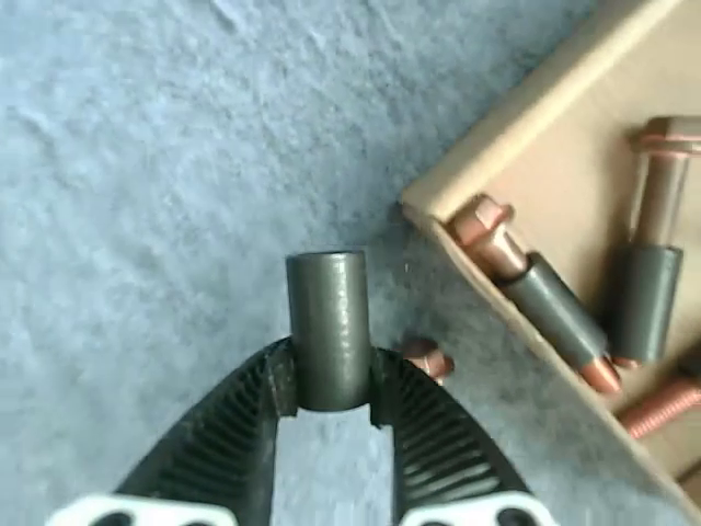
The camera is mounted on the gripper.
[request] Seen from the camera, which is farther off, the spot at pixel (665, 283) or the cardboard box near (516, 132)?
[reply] spot at pixel (665, 283)
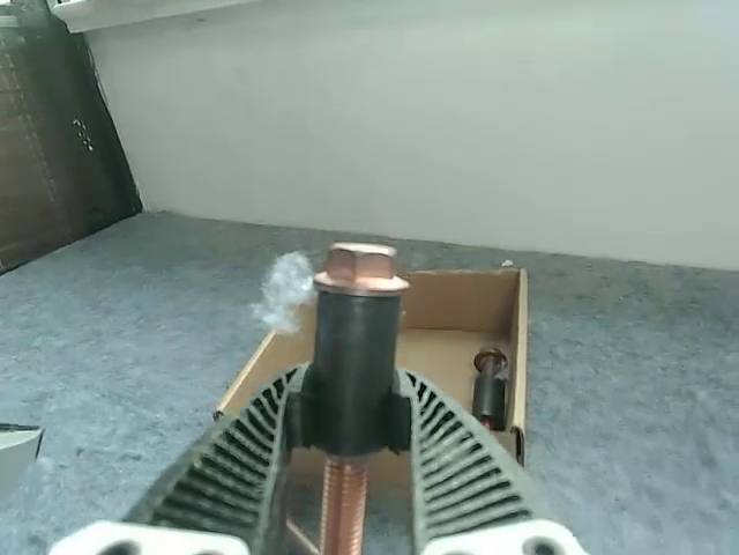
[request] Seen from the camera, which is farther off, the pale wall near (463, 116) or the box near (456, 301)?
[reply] pale wall
